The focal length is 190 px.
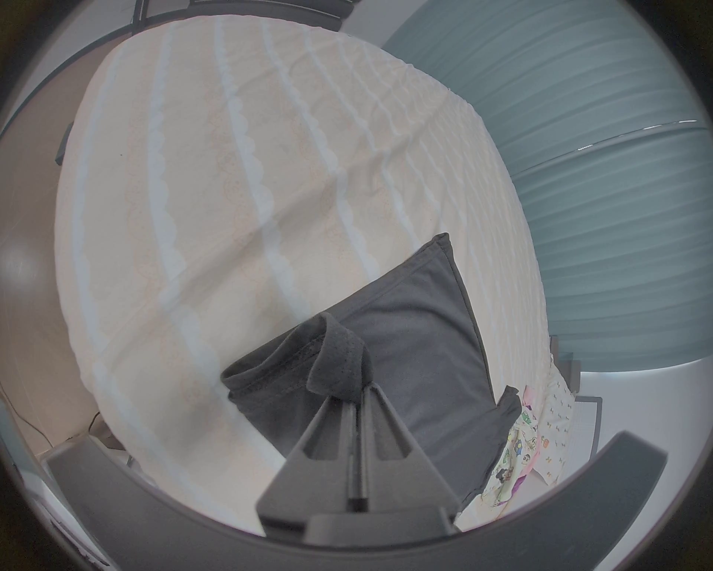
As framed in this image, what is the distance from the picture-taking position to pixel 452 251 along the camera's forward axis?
251 millimetres

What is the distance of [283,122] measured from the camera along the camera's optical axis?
0.497 ft

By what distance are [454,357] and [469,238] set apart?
0.208m

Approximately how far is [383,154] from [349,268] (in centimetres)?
15.8

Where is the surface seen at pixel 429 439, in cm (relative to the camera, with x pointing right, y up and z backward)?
(9.1, -19.0, -18.9)

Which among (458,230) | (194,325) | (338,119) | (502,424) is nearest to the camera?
(194,325)

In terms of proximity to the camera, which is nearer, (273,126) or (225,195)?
(225,195)

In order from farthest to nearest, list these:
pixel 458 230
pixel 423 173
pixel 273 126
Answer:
pixel 458 230 > pixel 423 173 > pixel 273 126

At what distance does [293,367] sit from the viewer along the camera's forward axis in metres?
0.123

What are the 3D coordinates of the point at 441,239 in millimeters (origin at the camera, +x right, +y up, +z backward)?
(115, 60, -239)

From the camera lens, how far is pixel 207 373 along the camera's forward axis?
0.336 feet

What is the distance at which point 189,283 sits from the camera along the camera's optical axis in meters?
0.103

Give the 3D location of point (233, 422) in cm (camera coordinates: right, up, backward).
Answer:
(-8.5, -9.6, -10.3)

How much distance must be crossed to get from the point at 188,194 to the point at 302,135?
12.2 cm

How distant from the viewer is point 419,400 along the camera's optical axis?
18.7 cm

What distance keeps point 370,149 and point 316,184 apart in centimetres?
10.3

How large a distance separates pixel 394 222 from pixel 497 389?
41.5cm

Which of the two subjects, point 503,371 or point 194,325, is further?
point 503,371

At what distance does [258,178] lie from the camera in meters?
0.136

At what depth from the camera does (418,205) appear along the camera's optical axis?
23.8 cm

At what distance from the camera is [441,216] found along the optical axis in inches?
10.39

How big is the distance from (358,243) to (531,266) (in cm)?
93.7

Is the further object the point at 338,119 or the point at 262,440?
the point at 338,119
